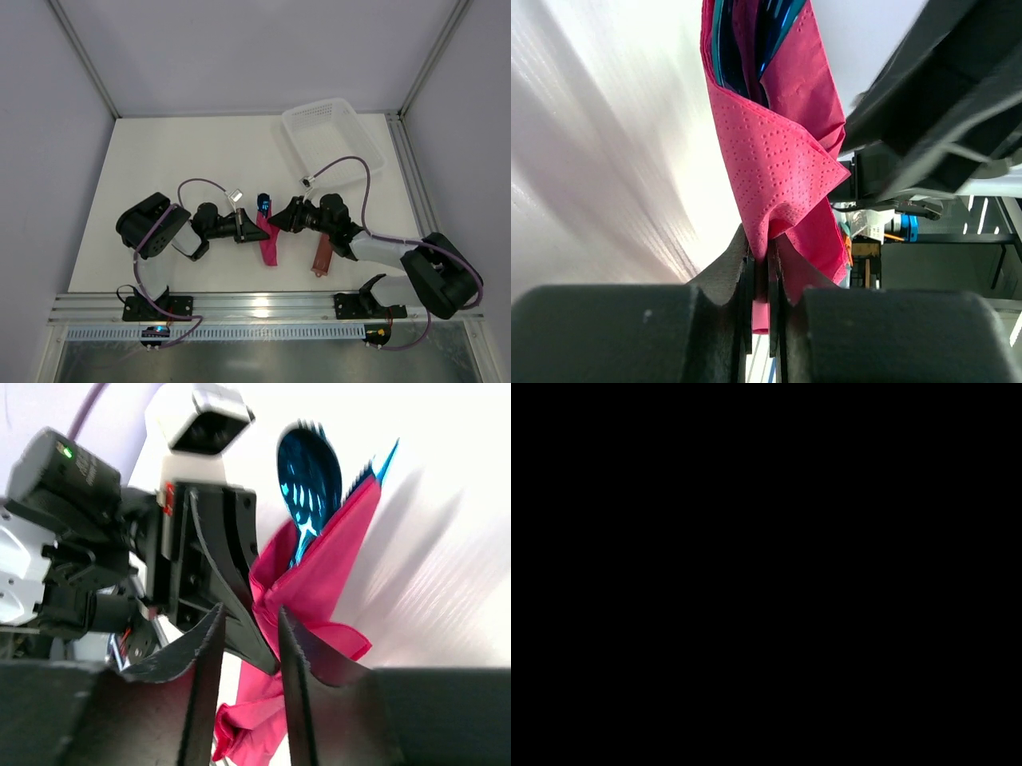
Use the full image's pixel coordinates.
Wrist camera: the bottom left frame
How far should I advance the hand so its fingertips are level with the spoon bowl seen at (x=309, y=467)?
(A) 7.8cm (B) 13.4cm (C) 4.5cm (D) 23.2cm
C
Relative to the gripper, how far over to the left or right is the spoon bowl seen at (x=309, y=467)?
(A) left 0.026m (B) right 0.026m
B
